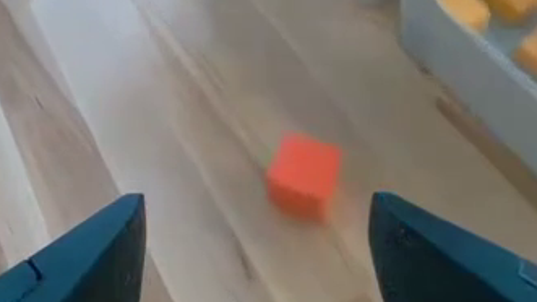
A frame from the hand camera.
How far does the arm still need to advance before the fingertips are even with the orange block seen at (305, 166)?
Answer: 5.5 inches
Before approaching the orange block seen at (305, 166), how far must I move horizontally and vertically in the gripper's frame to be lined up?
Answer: right 1.4 inches, then down 2.1 inches
